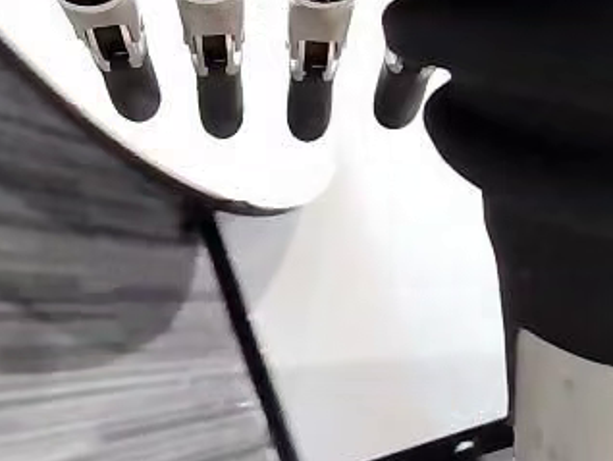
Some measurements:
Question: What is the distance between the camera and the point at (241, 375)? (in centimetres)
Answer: 119.6

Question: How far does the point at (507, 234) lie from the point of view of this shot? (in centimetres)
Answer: 7.3

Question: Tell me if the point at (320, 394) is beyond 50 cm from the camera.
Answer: Yes.

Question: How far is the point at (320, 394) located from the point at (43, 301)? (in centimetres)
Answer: 58.1

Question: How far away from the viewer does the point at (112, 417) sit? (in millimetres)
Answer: 891

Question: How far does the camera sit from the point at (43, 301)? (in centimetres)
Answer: 88.6

